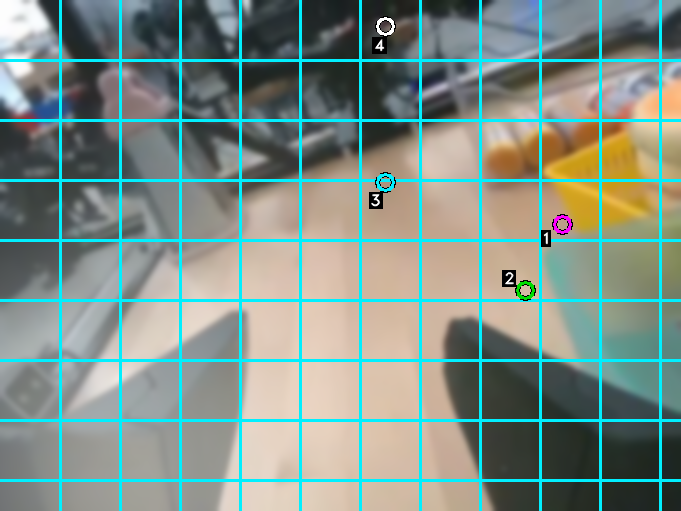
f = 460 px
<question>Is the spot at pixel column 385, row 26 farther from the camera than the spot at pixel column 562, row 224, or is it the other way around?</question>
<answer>Probably the spot at pixel column 385, row 26.</answer>
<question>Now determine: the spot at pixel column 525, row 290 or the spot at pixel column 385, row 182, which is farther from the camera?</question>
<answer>The spot at pixel column 385, row 182 is further away.</answer>
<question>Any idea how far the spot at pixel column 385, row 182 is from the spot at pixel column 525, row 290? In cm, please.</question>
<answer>Best guess: 28.5 cm.</answer>
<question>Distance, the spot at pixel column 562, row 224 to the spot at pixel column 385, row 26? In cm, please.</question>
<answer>They're about 42.4 cm apart.</answer>
